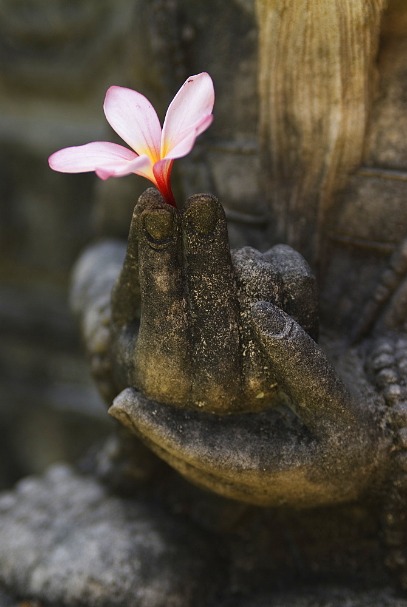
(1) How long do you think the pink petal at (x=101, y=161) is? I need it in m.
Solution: 0.041 meters
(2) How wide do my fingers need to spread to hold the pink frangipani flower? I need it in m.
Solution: 0.069 meters
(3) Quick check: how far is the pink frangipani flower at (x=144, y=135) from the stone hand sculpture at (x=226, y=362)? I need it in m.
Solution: 0.106 meters
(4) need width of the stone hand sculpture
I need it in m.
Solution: 0.105 meters
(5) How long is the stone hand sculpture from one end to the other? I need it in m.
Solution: 0.157 meters
